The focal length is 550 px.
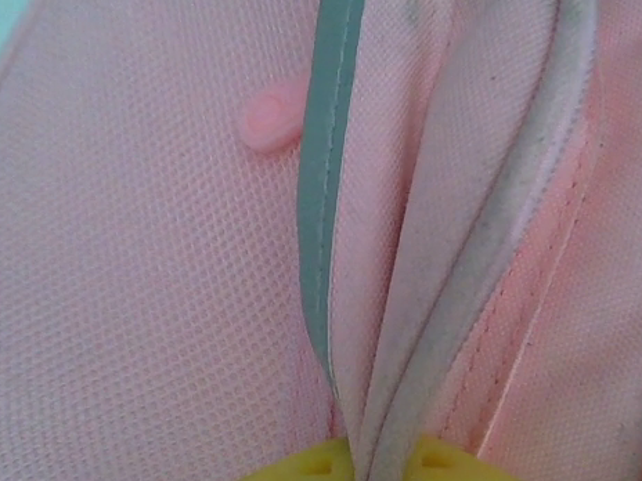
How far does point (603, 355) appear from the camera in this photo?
0.106 m

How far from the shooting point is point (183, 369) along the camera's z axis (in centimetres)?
13.0

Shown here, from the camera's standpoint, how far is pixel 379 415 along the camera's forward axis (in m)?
0.079

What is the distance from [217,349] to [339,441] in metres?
0.052

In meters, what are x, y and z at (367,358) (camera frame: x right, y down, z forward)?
(0.008, 0.020, 0.092)

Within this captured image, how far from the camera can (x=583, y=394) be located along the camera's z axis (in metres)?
0.105

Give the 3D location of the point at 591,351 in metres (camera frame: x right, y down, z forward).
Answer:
(0.056, 0.023, 0.108)

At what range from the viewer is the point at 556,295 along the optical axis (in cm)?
11.5

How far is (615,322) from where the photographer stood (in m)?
0.108

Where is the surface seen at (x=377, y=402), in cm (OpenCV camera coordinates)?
(0.8, 2.4, 8.0)

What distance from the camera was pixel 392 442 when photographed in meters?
0.077

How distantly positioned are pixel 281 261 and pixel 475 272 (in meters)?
0.064

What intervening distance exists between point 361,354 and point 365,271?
0.049ft

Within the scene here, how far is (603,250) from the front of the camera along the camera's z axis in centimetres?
11.5

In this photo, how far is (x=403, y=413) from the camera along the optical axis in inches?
3.04
